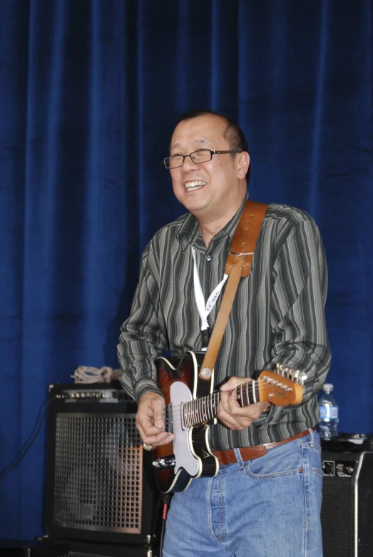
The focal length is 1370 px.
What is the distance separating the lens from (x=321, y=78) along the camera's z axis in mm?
6828

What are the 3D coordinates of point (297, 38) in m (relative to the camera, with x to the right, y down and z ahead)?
(0.57, -1.23, 7.02)

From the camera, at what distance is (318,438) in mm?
3836

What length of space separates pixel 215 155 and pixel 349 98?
2.57 metres

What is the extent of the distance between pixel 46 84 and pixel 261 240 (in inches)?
170

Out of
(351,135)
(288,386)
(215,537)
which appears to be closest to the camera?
(288,386)

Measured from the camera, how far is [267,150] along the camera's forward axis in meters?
7.05

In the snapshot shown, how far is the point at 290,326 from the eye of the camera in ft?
12.2

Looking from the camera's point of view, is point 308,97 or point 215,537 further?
point 308,97

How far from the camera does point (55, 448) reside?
6062 millimetres

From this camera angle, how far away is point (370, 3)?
6789mm

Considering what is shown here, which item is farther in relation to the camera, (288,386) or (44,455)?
(44,455)

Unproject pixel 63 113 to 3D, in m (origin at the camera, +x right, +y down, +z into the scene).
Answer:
(-0.72, -0.96, 7.98)

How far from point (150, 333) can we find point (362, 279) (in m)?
2.11

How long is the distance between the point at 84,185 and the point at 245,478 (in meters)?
4.35

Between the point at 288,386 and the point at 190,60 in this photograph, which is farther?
the point at 190,60

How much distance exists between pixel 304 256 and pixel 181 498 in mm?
823

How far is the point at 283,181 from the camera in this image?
6957 millimetres

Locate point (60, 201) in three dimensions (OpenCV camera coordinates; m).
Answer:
(-0.72, -0.44, 7.88)

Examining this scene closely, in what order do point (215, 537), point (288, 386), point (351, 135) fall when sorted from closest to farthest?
point (288, 386)
point (215, 537)
point (351, 135)

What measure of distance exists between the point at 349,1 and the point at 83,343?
235 cm

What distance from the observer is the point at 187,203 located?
4332 millimetres

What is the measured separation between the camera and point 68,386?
6.09 metres
